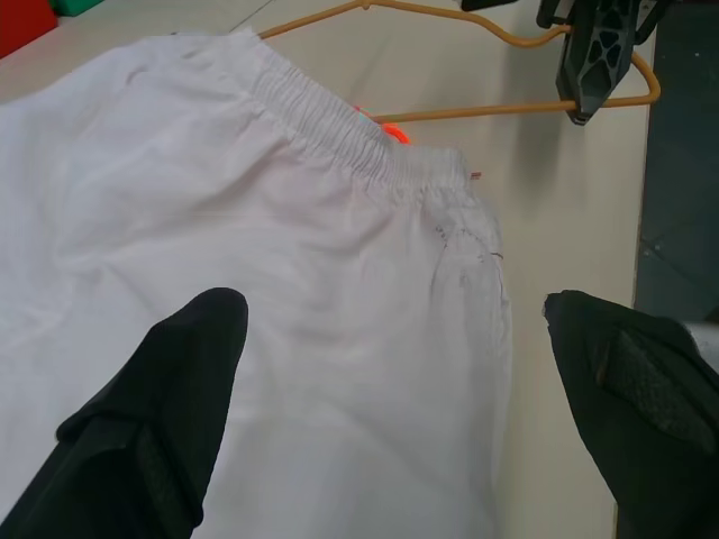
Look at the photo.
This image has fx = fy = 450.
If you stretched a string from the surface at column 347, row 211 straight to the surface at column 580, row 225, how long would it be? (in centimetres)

I get 13.1 centimetres.

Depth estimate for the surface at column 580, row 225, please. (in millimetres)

I'd estimate 247 millimetres.

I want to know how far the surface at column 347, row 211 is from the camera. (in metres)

The depth is 0.256 metres.

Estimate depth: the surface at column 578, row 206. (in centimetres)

That's 25.7 centimetres.

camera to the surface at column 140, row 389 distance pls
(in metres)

0.063 metres, roughly.

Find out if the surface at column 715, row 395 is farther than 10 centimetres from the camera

no

